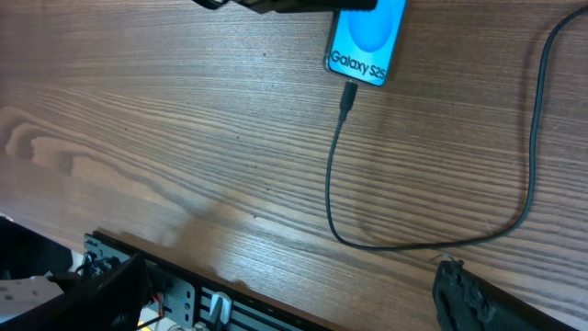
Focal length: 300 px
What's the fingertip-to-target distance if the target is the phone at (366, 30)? 22.5 centimetres
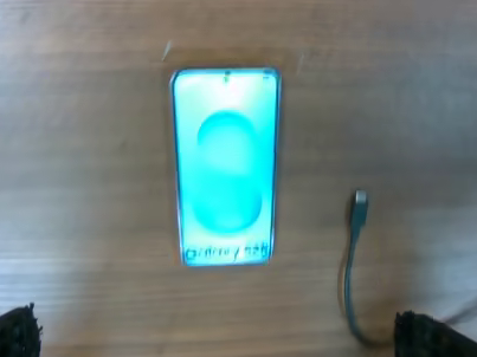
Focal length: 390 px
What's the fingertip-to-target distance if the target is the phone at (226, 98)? 18.4 centimetres
